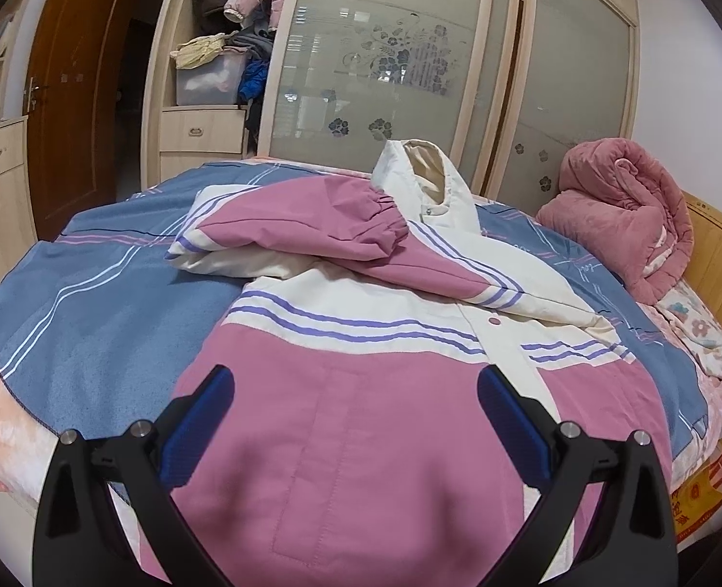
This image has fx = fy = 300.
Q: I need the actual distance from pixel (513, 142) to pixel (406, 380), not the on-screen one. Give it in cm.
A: 128.5 centimetres or so.
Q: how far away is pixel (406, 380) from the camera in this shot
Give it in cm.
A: I'd estimate 21.0 centimetres.
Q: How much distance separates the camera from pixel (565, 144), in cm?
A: Its depth is about 104.8 centimetres.
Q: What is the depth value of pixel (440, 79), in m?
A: Maybe 0.922 metres.
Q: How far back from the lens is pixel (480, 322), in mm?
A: I'd say 323 millimetres.
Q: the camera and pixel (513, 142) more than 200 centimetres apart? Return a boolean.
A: false
